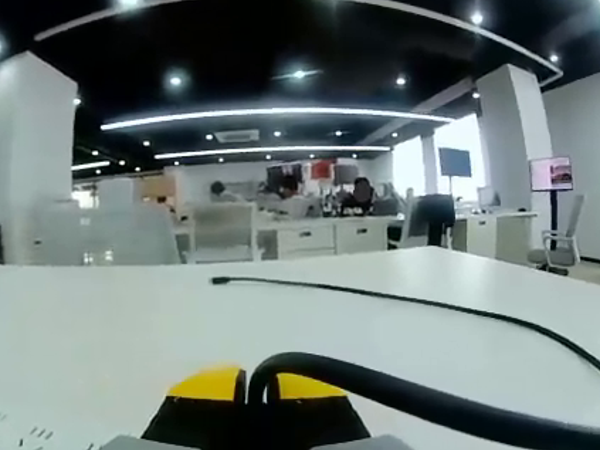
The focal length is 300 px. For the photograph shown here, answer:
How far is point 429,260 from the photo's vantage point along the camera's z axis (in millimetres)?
615

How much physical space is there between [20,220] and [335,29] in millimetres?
3677

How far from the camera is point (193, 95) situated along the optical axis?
4209mm

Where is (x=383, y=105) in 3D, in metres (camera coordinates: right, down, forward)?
(1.602, -2.161, 5.099)

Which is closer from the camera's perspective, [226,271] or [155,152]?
[226,271]

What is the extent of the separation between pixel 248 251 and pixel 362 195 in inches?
83.94

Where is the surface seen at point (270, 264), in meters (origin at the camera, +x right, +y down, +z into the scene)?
(-0.064, 0.088, 0.654)

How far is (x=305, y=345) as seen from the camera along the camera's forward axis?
0.857ft

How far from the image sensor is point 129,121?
13.535ft

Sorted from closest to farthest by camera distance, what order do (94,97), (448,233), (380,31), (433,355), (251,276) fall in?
(433,355)
(251,276)
(448,233)
(380,31)
(94,97)

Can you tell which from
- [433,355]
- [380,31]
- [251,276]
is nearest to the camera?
[433,355]

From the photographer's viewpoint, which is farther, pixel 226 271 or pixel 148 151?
pixel 148 151

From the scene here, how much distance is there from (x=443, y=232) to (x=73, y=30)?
12.724 feet

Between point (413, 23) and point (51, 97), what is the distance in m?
3.897

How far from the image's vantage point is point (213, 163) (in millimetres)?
5059

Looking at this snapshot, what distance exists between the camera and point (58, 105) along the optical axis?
2.164 meters

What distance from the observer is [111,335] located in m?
0.257

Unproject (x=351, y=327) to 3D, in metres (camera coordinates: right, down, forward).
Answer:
(0.056, 0.107, 0.301)

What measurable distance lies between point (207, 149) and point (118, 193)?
3.053m

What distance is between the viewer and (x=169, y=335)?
27.5cm

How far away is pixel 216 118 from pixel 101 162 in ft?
7.307

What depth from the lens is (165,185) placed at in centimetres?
256.4

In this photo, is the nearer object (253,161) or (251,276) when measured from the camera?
(251,276)
